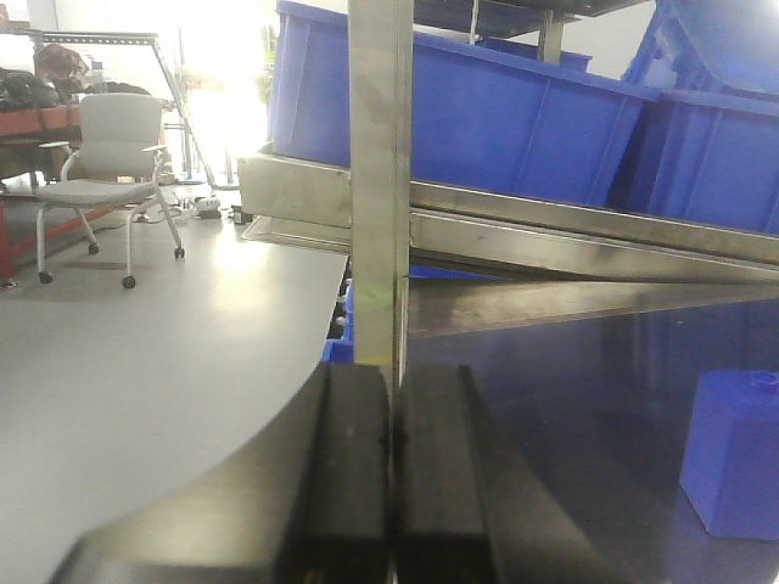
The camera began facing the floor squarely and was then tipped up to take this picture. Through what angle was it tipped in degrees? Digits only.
70
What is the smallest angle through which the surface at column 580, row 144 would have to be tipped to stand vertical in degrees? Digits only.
1
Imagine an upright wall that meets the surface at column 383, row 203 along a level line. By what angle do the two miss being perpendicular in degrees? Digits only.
88
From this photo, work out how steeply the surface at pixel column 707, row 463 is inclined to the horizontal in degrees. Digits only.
89
